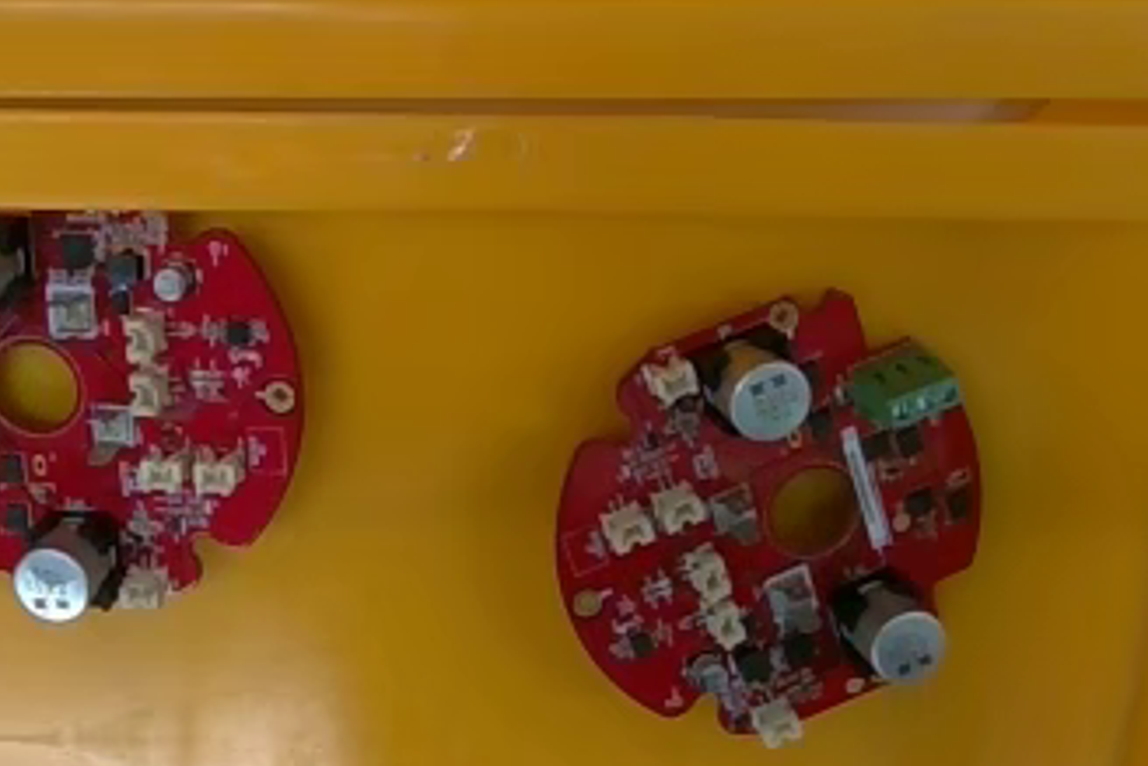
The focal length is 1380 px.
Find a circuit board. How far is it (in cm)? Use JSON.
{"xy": [677, 561], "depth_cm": 27.5}
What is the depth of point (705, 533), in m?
0.274
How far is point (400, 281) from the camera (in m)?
0.274
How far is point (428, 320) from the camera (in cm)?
27.6
